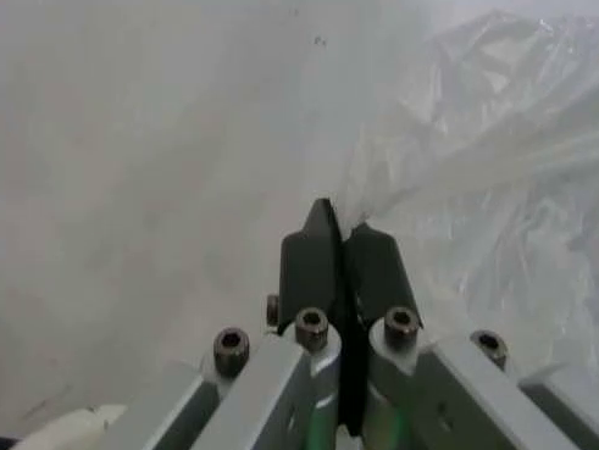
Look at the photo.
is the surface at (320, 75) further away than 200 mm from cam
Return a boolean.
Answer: True
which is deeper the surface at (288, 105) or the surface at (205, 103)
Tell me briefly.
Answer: It would be the surface at (288, 105).
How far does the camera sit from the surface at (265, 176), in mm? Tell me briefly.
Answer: Estimated at 437 mm.
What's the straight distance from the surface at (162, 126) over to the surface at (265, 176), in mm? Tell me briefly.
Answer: approx 126 mm
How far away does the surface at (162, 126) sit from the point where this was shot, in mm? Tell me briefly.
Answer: Depth: 343 mm.
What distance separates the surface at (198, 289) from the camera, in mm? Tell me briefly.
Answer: Estimated at 455 mm.
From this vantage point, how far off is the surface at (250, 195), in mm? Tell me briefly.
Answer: I'd say 436 mm.
